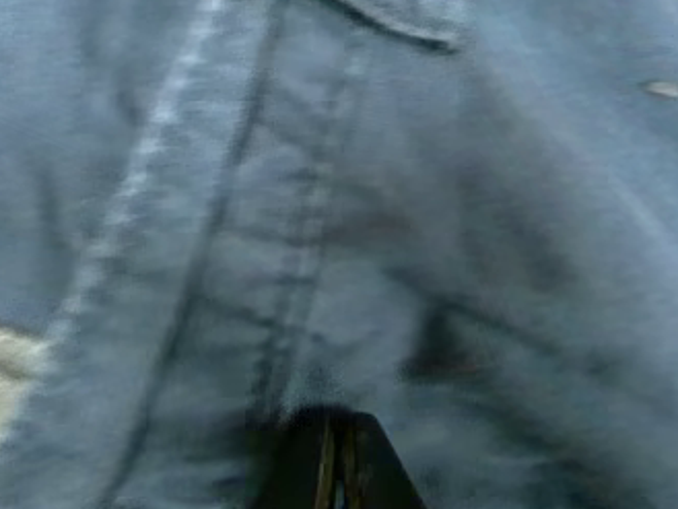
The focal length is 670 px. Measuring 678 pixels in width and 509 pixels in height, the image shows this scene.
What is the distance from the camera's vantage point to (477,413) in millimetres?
106

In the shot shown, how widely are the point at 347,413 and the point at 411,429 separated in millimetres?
11

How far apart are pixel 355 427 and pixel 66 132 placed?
2.13 inches

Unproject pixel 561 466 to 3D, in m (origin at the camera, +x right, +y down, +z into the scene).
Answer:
(0.036, 0.034, 0.110)

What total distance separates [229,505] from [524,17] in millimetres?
89

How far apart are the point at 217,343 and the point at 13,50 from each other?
0.155 ft

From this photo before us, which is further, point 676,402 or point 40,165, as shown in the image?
point 676,402

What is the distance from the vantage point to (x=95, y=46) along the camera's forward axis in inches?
3.51

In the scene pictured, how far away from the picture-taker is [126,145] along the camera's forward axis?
0.090m

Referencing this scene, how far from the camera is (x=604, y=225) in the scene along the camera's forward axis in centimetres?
10.9

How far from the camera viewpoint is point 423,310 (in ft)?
0.336

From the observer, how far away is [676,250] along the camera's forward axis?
0.119m

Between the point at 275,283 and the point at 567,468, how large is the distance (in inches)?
2.26

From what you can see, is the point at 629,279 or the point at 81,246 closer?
the point at 81,246

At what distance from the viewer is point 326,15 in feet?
0.323

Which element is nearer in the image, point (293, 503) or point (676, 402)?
point (293, 503)

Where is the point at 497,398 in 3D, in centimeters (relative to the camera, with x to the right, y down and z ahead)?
(2.5, 2.2, 10.6)

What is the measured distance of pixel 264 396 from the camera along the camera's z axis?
3.75 inches

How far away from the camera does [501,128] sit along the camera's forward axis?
105 millimetres

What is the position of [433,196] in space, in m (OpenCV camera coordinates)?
(0.015, -0.009, 0.103)
